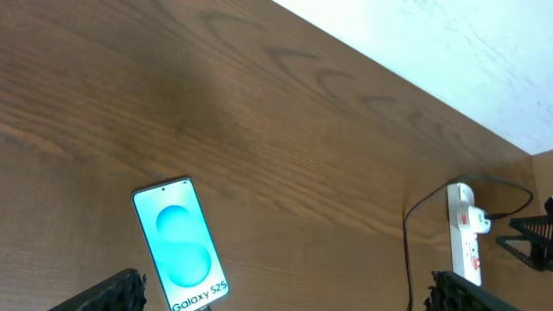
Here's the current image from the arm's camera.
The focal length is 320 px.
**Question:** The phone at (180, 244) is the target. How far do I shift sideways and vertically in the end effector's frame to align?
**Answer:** 119 mm to the left / 153 mm down

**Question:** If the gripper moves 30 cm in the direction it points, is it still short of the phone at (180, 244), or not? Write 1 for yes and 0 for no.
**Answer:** 0

